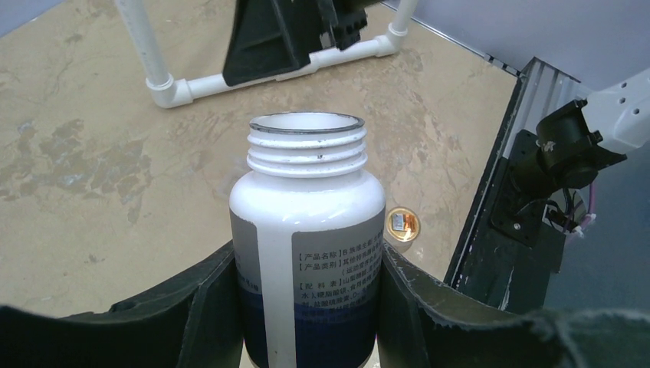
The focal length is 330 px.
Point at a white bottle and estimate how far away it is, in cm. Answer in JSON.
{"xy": [307, 201], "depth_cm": 9.1}
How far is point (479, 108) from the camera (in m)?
0.57
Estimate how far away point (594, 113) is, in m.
0.36
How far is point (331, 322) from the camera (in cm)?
9.9
